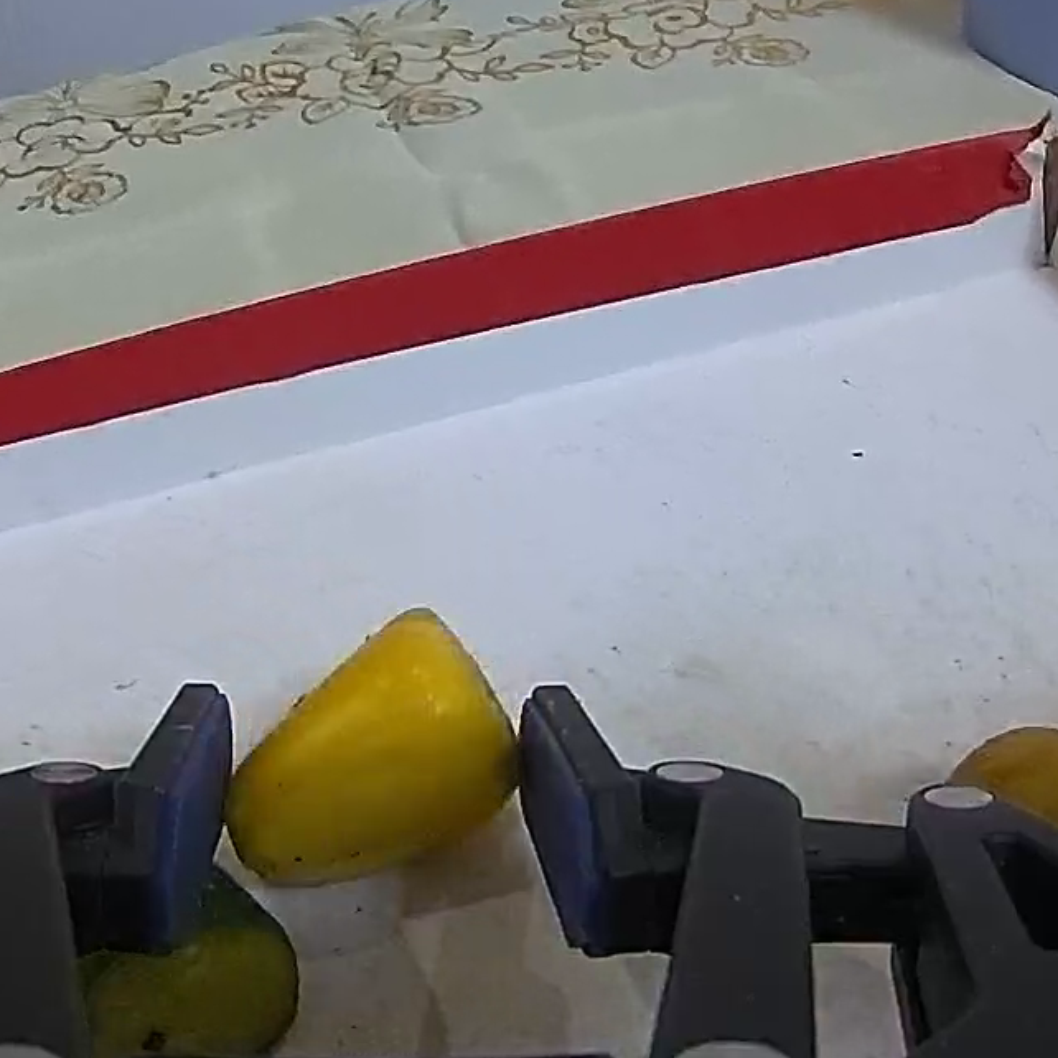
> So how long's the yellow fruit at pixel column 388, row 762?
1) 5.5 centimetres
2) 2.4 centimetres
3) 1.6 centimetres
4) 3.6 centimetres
4
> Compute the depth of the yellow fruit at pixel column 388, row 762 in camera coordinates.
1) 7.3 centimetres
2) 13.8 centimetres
2
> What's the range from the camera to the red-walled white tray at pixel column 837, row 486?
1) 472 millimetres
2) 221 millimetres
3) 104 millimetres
2
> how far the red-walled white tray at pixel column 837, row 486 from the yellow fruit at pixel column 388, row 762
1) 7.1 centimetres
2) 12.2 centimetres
2
